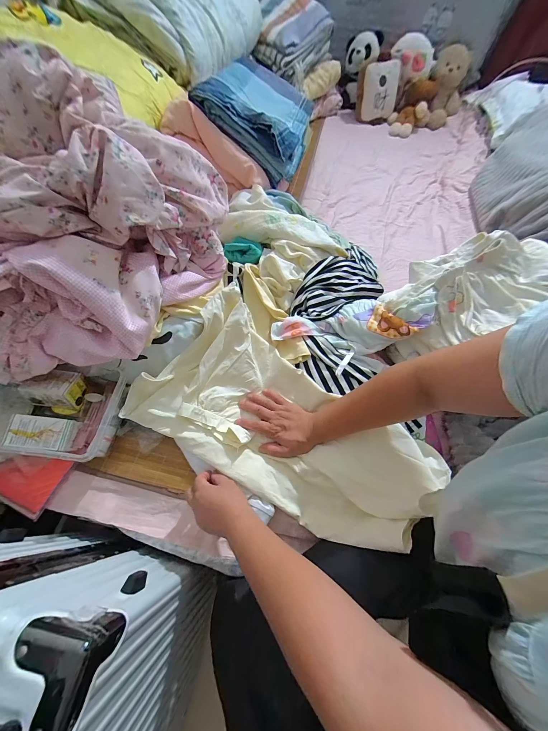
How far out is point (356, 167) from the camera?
97.3 cm

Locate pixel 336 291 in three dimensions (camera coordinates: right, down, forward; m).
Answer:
(0.146, -0.174, 0.601)

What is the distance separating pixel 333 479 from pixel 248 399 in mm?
214

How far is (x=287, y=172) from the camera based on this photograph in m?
0.69

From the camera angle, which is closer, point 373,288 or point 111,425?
point 111,425

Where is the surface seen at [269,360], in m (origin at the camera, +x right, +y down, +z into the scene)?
(-0.009, -0.011, 0.528)

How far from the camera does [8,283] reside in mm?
330

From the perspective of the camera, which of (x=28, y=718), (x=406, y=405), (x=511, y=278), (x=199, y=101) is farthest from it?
(x=199, y=101)

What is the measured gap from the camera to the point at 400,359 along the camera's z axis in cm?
52.6

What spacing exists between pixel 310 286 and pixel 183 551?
1.881ft

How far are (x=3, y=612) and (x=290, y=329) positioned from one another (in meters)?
0.50

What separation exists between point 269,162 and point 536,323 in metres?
0.70

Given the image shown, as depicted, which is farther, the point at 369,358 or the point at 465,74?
the point at 465,74

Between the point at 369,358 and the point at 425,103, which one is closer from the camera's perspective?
the point at 369,358

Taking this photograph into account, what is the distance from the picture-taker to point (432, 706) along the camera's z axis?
0.534 feet

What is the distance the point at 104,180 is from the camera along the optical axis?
0.32m

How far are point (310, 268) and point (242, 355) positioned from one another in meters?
0.29

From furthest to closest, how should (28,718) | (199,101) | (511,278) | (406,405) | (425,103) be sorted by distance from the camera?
(425,103) → (199,101) → (511,278) → (406,405) → (28,718)

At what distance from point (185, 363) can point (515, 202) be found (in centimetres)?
92.2

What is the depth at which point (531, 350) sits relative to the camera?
213mm

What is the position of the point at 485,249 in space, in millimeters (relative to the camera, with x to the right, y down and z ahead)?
(388, -213, 468)

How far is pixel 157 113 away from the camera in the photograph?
608mm

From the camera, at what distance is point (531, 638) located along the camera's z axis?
15.5 centimetres
